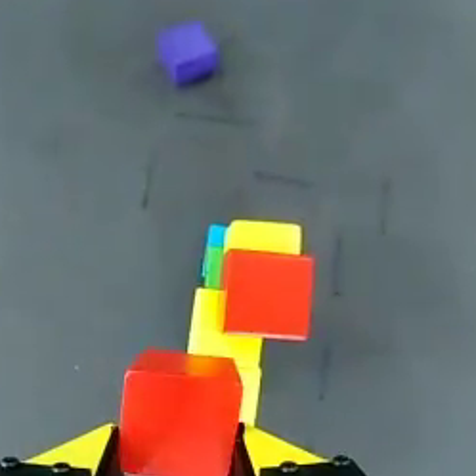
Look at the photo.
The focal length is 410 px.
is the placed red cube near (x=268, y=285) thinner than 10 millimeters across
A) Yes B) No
B)
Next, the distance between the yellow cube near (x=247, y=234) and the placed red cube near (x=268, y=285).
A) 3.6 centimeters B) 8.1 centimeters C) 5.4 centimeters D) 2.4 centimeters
A)
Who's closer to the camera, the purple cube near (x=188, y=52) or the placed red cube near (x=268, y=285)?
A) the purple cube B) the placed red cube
B)
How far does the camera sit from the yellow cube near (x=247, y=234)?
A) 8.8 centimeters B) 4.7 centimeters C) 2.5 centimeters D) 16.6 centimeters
D)
